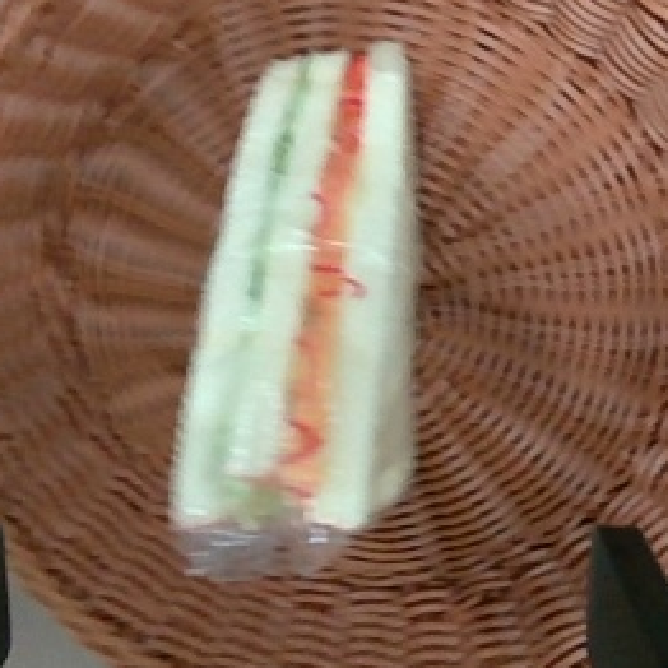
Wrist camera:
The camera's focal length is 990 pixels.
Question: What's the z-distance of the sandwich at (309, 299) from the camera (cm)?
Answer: That's 25.6cm.

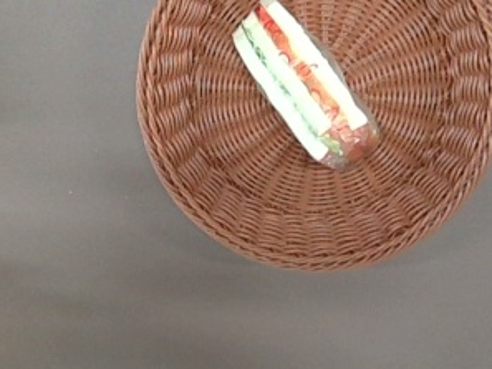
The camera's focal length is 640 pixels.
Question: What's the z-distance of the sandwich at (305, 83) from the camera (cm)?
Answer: That's 46.2cm.

